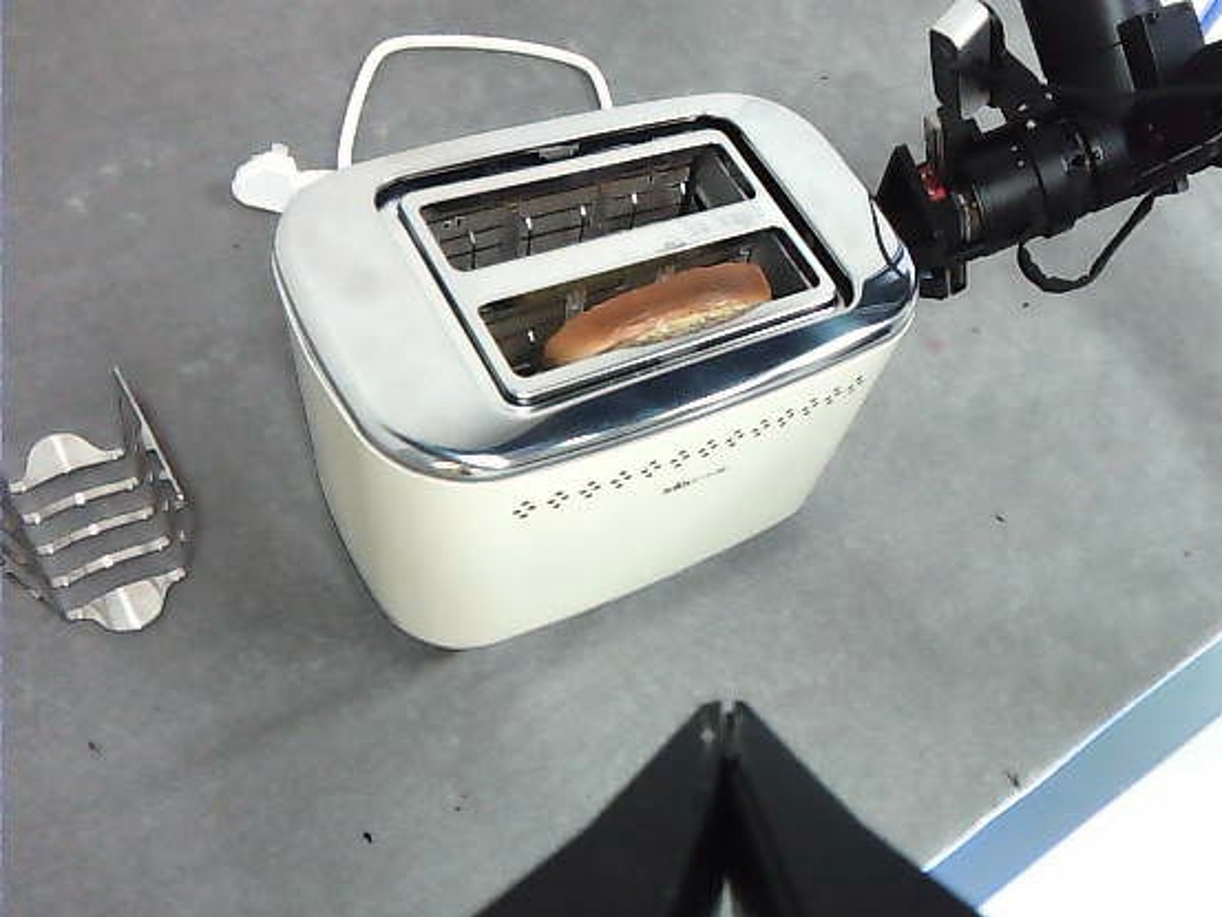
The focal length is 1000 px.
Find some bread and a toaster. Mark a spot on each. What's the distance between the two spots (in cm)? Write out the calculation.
Bread: pixel (699, 297), depth ≈ 38.3 cm
Toaster: pixel (509, 487), depth ≈ 34.8 cm
Gap in the image plane ≈ 9.9 cm
Depth gap = 38.3 − 34.8 = 3.5 cm
Straight-line distance = √(gap in the image plane² + depth gap²) = √(9.9² + 3.5²) = 10.5 cm
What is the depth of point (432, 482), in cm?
33.9
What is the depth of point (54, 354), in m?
0.518
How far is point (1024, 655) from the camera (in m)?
0.563
